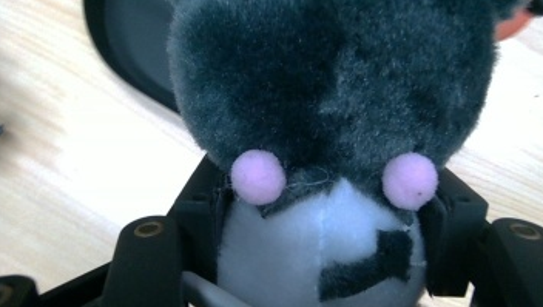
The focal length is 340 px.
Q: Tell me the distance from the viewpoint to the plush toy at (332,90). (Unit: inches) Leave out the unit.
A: 2.5
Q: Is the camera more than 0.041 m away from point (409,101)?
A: yes
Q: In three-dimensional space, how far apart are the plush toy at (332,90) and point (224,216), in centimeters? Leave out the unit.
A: 4.2
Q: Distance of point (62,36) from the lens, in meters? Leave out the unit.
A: 0.303
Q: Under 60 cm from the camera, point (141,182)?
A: yes
